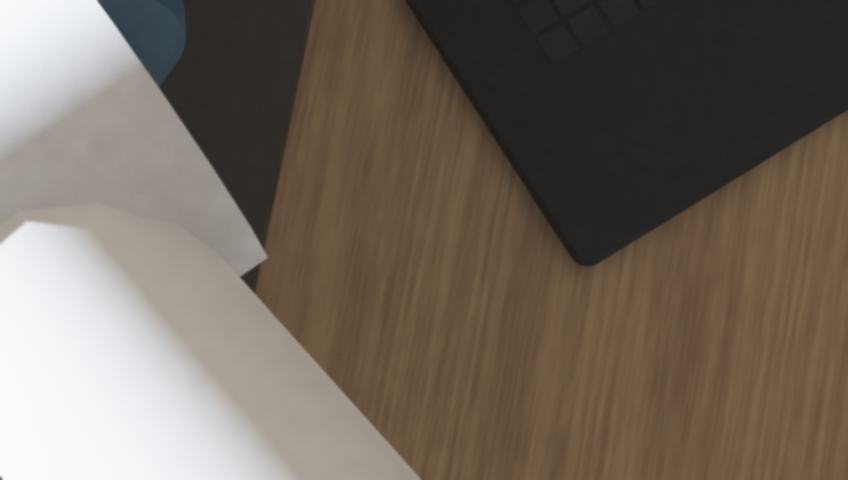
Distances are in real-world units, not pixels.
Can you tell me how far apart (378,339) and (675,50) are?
21.6 cm

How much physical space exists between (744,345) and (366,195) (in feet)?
0.686

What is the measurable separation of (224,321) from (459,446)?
57.8cm

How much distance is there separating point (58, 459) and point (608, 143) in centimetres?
62.6

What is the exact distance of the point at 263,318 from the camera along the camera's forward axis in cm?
34.4

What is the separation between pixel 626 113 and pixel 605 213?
54 millimetres

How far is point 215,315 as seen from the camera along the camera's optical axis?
0.334 meters

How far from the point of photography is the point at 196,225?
0.358 m

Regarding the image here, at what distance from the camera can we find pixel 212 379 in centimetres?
32.1

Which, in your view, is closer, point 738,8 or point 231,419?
point 231,419

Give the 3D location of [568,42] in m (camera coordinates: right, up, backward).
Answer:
(0.075, 0.103, -0.931)

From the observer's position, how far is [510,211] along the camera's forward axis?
0.926 metres

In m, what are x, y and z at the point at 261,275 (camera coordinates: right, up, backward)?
(-0.084, -0.018, -0.919)

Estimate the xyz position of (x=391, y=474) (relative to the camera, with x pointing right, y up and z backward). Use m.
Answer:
(-0.006, -0.042, -0.318)

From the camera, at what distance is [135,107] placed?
34.6 cm

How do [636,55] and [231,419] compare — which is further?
[636,55]

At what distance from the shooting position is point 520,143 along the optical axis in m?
0.921

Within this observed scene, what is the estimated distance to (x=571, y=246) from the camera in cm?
91.1

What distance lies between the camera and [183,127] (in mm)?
349

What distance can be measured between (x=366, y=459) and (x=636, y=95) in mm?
630
